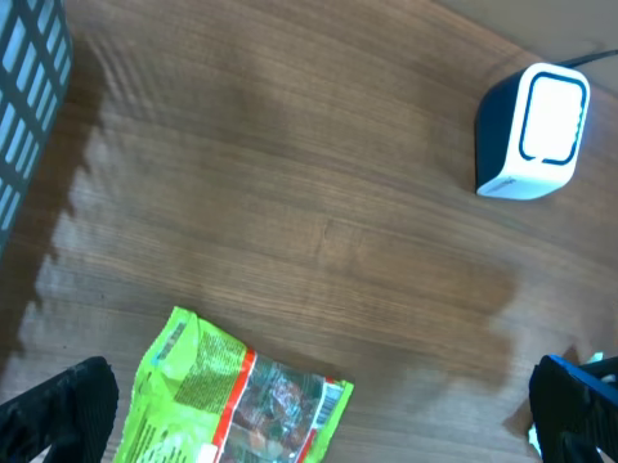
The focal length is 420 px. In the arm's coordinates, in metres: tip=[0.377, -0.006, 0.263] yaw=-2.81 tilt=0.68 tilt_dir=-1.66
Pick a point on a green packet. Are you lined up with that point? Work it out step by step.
Green packet: at (225, 409)
Going straight down, the gripper lands at: (222, 320)
Error right in the picture ~ 0.003 m
Error up in the picture ~ -0.065 m
Picture right, in the arm's axes = (cos(yaw), sin(yaw)) = (cos(-2.81), sin(-2.81)) = (-0.946, -0.326)
Picture up, in the arm's axes = (-sin(yaw), cos(yaw)) = (0.326, -0.946)
Move = error right * picture right + error up * picture up = 0.003 * (-0.946, -0.326) + (-0.065) * (0.326, -0.946) = (-0.024, 0.061) m
Target = tip + move = (0.377, -0.006) + (-0.024, 0.061) = (0.353, 0.055) m
Distance to move = sqrt((-0.024)**2 + 0.061**2) = 0.066 m
Lined up (within 0.02 m)? 0.066 >= 0.02, so no
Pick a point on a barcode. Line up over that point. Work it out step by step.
Barcode: at (334, 391)
Going straight down, the gripper lands at: (222, 320)
Error right in the picture ~ 0.095 m
Error up in the picture ~ -0.060 m
Picture right, in the arm's axes = (cos(yaw), sin(yaw)) = (cos(-2.81), sin(-2.81)) = (-0.946, -0.326)
Picture up, in the arm's axes = (-sin(yaw), cos(yaw)) = (0.326, -0.946)
Move = error right * picture right + error up * picture up = 0.095 * (-0.946, -0.326) + (-0.060) * (0.326, -0.946) = (-0.109, 0.026) m
Target = tip + move = (0.377, -0.006) + (-0.109, 0.026) = (0.268, 0.020) m
Distance to move = sqrt((-0.109)**2 + 0.026**2) = 0.112 m
Already lined up (within 0.02 m)? 0.112 >= 0.02, so no
